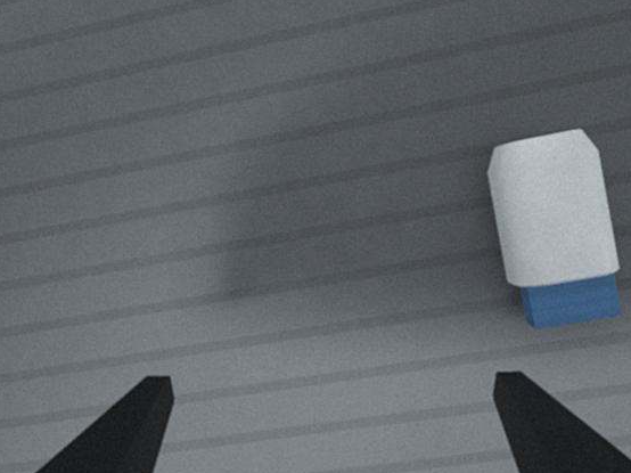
straight-line distance the point at (292, 425) to the plug at (556, 228): 9.2 centimetres.
straight-line distance the point at (343, 35) to the point at (425, 234): 6.1 centimetres.
straight-line distance the point at (248, 196) to the point at (220, 40): 4.6 centimetres.
straight-line distance the point at (23, 163) to the point at (439, 184): 12.6 centimetres.
the point at (343, 35) z distance from camera: 13.9 centimetres.
depth to the point at (23, 163): 15.1 centimetres.
front-most of the plug at (556, 228), the point at (220, 40): The plug at (556, 228).
the point at (292, 425) range from camera: 14.6 centimetres.
